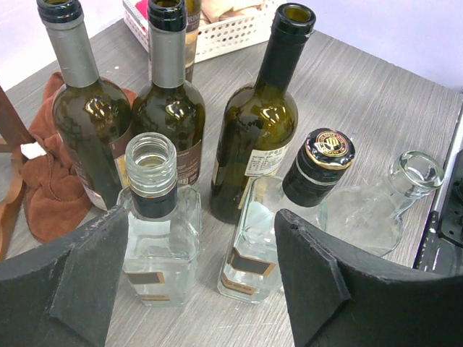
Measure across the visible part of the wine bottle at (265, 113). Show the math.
Actual size ≈ 6.9 cm
Edges: (226, 105), (297, 120)
Size in pixels = sqrt((297 - 226)^2 + (120 - 105)^2) = 73 px
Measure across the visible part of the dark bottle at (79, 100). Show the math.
Actual size ≈ 6.2 cm
Edges: (53, 112), (115, 85)
Size in pixels = sqrt((115 - 53)^2 + (112 - 85)^2) = 68 px
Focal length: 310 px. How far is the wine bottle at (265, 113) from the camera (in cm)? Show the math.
Distance = focal length * actual size / size in pixels = 310 * 6.9 / 73 = 29.3 cm
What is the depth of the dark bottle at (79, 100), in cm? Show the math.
Distance = focal length * actual size / size in pixels = 310 * 6.2 / 68 = 28.3 cm
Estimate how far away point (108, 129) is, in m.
0.290
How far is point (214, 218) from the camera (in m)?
0.451
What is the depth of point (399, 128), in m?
0.577
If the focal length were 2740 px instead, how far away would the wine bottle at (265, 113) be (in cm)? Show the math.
Distance = focal length * actual size / size in pixels = 2740 * 6.9 / 73 = 259.0 cm
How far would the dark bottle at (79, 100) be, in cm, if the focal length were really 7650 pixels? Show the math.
Distance = focal length * actual size / size in pixels = 7650 * 6.2 / 68 = 697.5 cm
